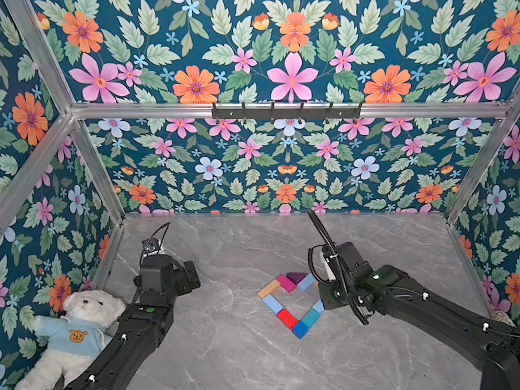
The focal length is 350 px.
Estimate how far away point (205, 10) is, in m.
0.774
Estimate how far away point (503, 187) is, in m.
1.009
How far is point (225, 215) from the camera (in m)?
1.255
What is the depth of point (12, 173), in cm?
77.3
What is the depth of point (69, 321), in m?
0.876
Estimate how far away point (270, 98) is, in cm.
93.9
